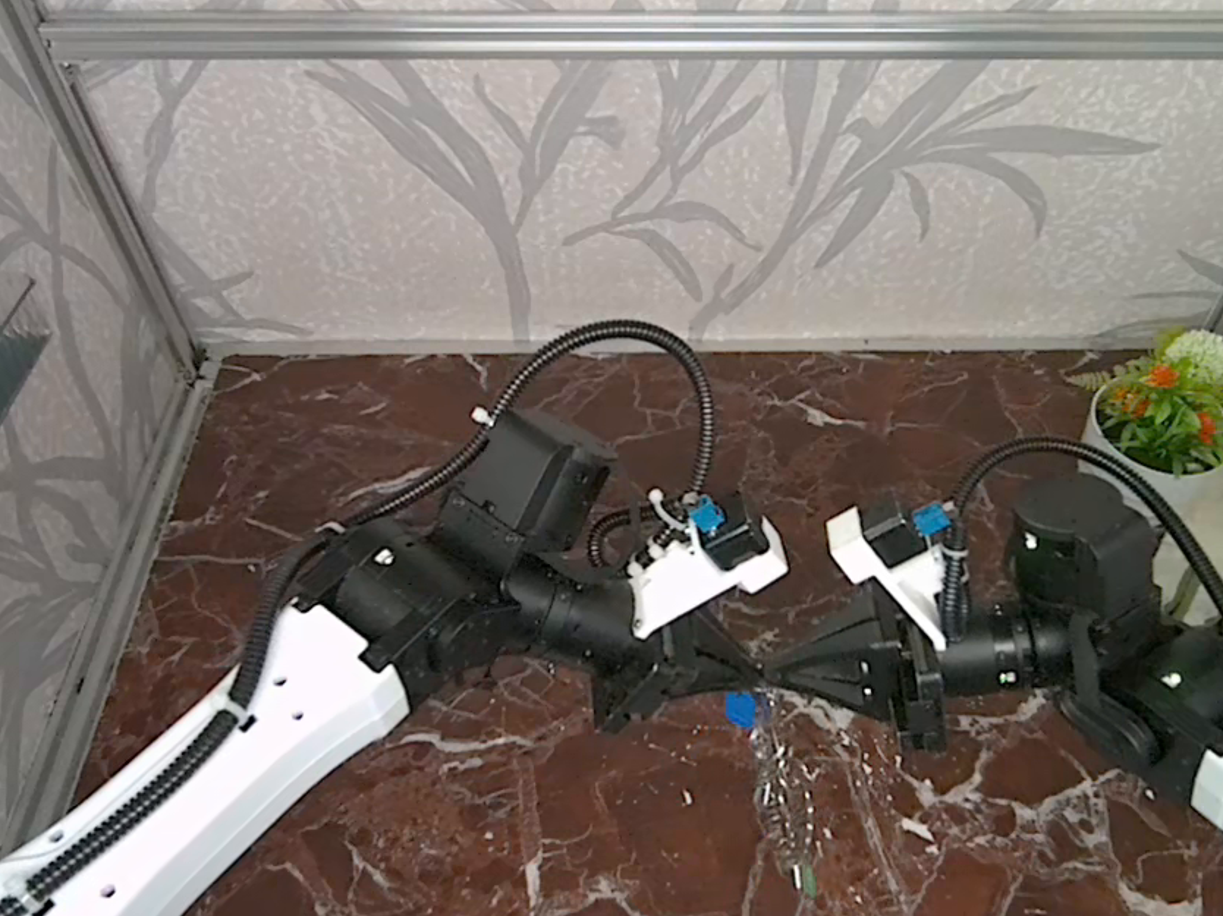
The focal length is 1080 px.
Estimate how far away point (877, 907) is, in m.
0.85
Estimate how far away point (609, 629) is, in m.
0.60
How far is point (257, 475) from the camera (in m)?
1.14
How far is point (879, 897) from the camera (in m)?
0.86
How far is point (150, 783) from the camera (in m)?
0.44
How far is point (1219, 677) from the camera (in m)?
0.56
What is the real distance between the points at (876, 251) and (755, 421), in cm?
23.2
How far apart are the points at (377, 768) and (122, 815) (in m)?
0.51
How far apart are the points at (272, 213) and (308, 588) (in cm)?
75.2
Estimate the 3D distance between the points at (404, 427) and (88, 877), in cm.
78.8
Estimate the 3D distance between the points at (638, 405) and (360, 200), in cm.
36.6
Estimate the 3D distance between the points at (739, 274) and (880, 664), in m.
0.67
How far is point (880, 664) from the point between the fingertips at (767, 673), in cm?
7.4
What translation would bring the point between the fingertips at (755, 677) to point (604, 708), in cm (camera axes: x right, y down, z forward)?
-9.1, 0.5, -5.7
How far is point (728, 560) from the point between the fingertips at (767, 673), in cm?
11.6
